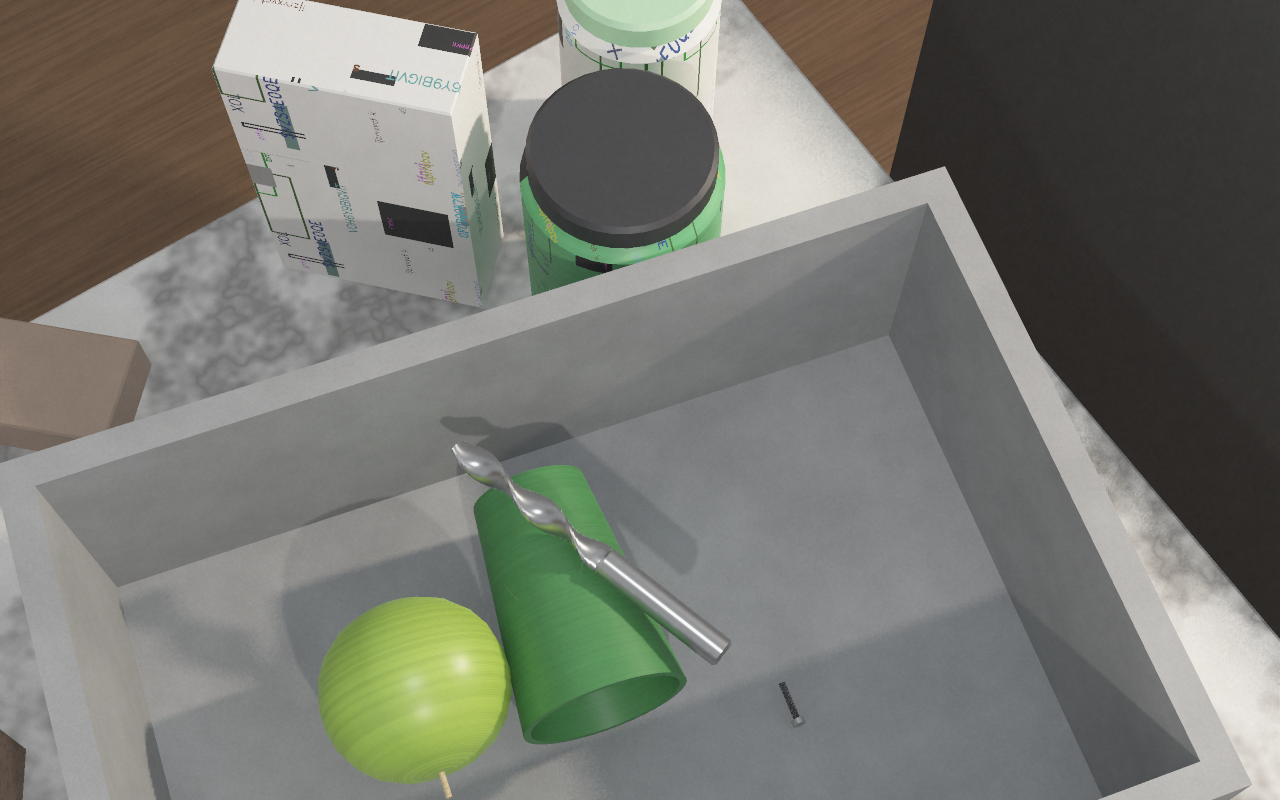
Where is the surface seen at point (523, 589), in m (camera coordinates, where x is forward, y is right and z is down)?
(0.707, -0.045, 0.074)

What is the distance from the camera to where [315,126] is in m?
0.710

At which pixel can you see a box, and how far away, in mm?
(366,144), 714 mm

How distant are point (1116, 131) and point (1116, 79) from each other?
0.038m

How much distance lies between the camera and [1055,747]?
0.741 m

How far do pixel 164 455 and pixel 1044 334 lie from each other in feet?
2.400

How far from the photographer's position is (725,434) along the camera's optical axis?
31.38 inches

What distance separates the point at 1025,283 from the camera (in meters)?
1.228

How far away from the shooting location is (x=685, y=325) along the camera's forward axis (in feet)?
2.405

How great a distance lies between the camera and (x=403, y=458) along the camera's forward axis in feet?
2.468

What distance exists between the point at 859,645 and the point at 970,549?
65 millimetres

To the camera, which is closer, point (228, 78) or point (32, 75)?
point (228, 78)

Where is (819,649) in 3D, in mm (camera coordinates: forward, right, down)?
(757, 75, 104)

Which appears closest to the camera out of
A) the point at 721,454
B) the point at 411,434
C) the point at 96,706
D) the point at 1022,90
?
the point at 96,706

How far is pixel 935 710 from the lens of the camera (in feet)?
2.451

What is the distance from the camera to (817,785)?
28.90 inches

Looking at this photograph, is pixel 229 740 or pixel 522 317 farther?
pixel 229 740

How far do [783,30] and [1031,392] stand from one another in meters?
1.318
